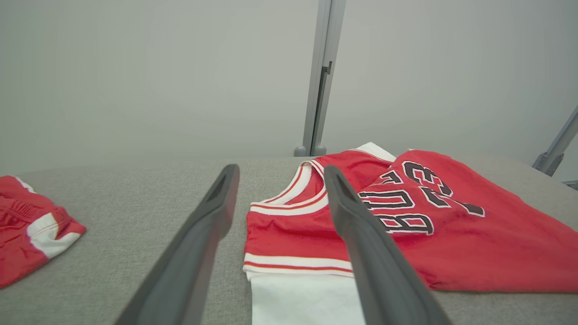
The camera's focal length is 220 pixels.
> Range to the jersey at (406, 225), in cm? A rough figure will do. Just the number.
24
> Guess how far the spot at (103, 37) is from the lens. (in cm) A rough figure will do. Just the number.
50
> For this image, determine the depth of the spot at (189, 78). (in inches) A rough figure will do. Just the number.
23
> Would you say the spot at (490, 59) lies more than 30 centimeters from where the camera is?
Yes
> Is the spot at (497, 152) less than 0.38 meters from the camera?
No
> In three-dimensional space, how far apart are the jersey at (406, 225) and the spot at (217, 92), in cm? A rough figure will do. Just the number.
55
